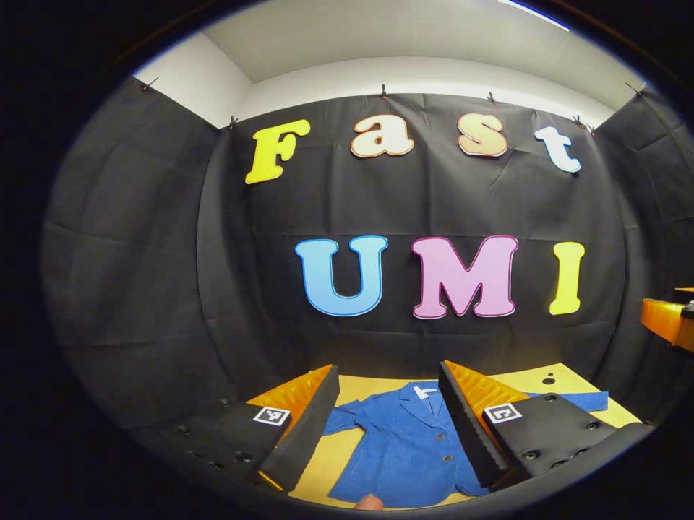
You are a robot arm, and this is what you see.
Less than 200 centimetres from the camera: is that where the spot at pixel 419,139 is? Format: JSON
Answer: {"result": true}
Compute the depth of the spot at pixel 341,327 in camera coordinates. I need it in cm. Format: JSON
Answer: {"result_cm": 86.9}
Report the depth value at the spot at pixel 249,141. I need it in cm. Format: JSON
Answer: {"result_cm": 93.7}
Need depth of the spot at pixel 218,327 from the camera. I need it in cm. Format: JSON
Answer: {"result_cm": 84.5}
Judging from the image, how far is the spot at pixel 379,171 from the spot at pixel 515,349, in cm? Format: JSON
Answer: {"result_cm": 93.0}
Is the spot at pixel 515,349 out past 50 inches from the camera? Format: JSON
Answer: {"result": false}
